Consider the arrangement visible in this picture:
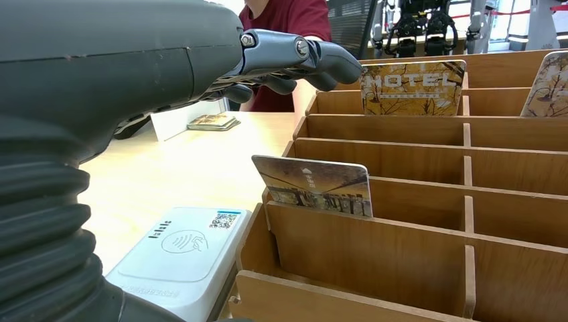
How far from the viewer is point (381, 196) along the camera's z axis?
0.459ft
